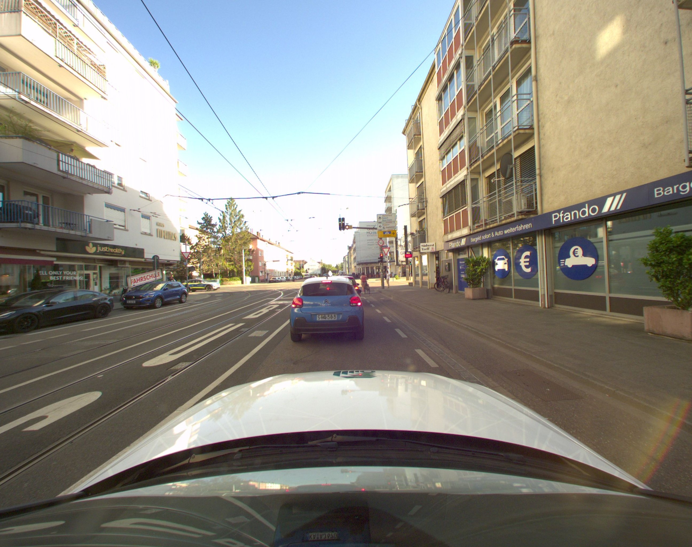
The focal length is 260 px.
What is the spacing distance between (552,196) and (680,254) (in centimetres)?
402

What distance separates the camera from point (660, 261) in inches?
176

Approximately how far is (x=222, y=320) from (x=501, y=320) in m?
8.99

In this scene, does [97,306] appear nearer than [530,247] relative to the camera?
No

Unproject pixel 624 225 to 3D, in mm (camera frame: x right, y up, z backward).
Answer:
(9104, 1519, -8610)

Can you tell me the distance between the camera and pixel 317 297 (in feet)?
18.9

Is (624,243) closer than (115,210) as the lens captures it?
Yes

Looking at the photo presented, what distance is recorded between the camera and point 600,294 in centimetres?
660

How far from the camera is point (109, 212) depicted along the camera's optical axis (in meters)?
17.0

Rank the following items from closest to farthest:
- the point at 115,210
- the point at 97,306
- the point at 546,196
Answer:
the point at 546,196
the point at 97,306
the point at 115,210

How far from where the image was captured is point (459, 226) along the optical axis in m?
12.8

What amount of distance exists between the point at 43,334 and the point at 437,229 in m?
18.6

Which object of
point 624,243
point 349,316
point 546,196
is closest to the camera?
point 349,316

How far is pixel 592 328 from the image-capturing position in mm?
5469

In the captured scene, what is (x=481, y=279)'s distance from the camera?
38.3 feet

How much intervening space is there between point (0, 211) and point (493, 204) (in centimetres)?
2051

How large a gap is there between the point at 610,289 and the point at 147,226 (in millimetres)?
26751

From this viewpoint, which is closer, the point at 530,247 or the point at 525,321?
the point at 525,321

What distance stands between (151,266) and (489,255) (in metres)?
26.2

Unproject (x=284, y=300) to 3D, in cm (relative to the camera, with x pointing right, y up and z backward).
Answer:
(-400, -171, -1554)

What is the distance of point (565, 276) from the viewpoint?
7738mm

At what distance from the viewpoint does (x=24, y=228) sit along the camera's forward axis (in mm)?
11208

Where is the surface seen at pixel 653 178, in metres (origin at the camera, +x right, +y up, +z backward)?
(6.25, 1.90, -5.34)
